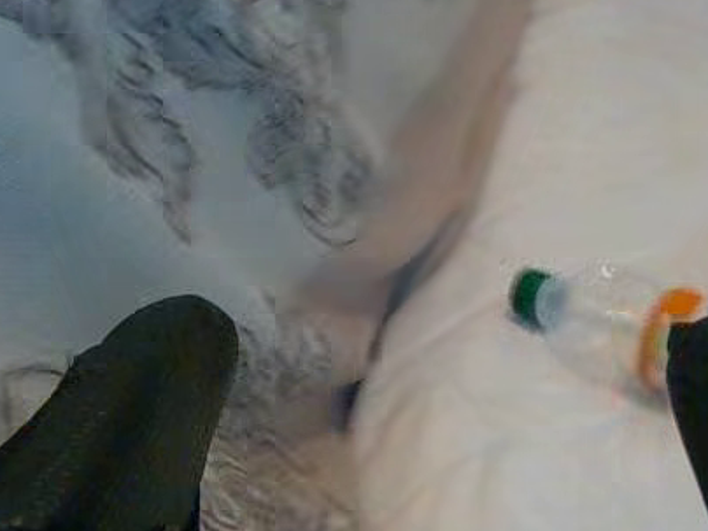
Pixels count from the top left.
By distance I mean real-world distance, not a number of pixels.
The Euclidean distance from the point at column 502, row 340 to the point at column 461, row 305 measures 44 mm.
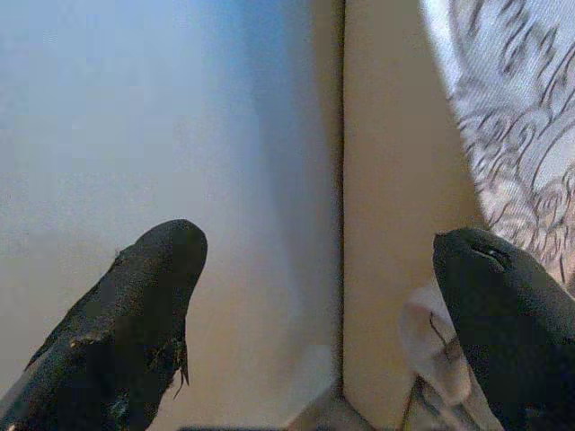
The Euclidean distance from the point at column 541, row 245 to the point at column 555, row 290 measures 192 mm.
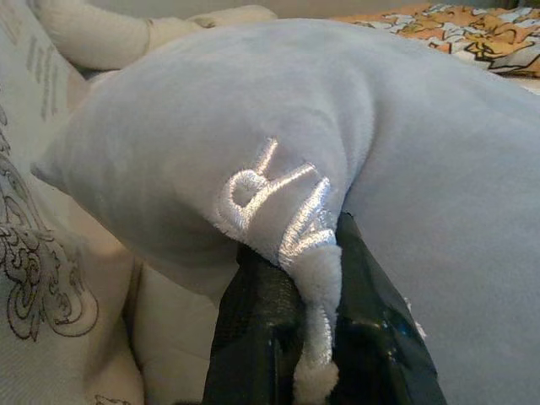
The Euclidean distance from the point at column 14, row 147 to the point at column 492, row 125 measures 322 mm.
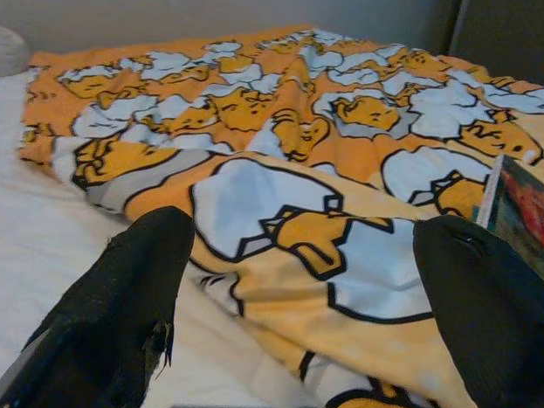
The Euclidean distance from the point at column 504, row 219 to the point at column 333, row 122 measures 331 mm.
